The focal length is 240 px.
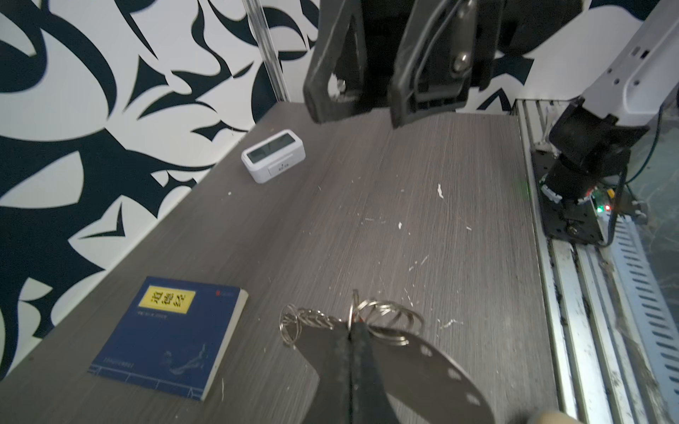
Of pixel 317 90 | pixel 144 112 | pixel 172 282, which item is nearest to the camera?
pixel 317 90

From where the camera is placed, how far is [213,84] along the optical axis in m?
0.623

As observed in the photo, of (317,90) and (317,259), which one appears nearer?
(317,90)

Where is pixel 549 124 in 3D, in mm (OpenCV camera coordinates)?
(458, -165, 540)

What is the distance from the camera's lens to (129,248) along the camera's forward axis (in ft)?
1.635

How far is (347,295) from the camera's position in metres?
0.360

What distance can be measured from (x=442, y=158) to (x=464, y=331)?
332mm

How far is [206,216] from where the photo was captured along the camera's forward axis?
50.6 centimetres

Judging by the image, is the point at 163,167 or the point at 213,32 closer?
the point at 163,167

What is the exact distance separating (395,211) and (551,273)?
242mm

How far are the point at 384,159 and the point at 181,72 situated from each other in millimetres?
503

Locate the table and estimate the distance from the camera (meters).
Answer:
(404,219), 0.432 meters

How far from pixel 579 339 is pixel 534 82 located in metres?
0.561

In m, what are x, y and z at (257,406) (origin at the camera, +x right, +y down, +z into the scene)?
(-0.110, 0.232, 0.287)

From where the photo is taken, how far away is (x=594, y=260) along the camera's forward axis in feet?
1.120

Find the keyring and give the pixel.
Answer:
(315, 318)

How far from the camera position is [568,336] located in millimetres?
295

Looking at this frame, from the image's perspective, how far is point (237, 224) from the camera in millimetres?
480

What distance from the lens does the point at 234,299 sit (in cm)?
35.6
